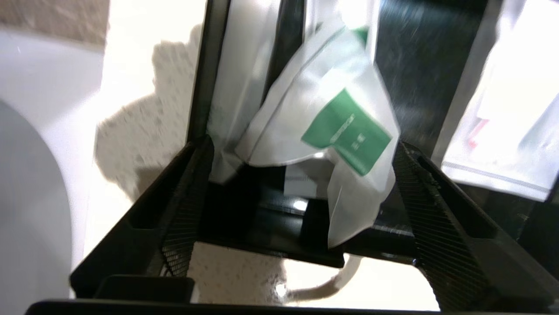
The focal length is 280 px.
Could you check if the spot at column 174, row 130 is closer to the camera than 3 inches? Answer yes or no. No.
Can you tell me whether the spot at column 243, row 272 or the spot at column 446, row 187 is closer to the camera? The spot at column 446, row 187 sits closer.
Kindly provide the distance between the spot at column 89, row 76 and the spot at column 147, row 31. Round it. About 12 inches apart.
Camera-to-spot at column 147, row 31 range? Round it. It's about 6 inches away.
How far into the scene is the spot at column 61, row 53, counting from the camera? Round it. Approximately 15 inches.
